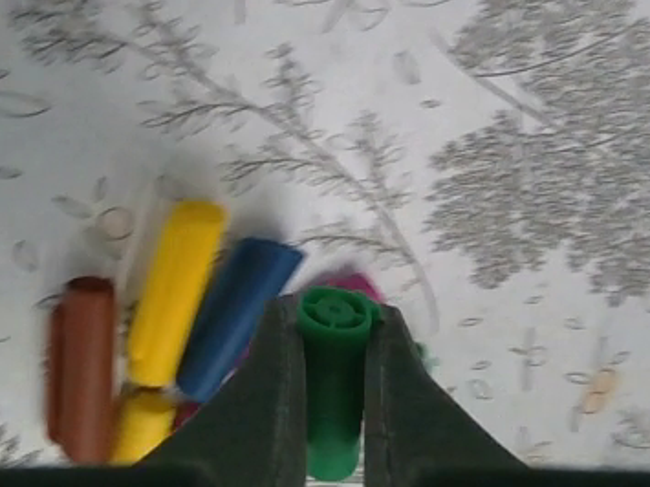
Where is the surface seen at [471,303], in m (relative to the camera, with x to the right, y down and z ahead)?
(0.041, 0.016, 0.218)

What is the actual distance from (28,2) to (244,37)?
4.3cm

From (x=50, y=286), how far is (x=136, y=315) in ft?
0.063

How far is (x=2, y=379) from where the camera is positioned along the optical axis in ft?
0.571

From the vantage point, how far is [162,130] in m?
0.169

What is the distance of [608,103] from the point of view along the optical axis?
214 mm

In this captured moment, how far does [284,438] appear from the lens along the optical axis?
0.085 meters

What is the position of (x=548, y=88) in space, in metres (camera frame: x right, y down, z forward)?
(0.059, -0.041, 0.204)

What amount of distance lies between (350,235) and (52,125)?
7.4 centimetres

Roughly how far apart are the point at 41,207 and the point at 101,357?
34 mm

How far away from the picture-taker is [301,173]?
18.5cm

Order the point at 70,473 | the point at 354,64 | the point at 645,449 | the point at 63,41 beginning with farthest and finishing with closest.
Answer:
the point at 645,449, the point at 354,64, the point at 63,41, the point at 70,473

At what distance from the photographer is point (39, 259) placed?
0.168 metres

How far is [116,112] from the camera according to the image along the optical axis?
0.539 ft

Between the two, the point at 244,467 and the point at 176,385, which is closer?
the point at 244,467

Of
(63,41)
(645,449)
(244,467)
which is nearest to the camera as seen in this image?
(244,467)

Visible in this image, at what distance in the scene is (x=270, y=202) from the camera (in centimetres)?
18.4

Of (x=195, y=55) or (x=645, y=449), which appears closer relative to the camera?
(x=195, y=55)

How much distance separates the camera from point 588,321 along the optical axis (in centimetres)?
23.8

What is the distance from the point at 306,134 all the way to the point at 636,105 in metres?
0.099

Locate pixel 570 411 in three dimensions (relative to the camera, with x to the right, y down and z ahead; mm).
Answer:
(78, 53, 248)

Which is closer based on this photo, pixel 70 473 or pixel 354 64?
pixel 70 473
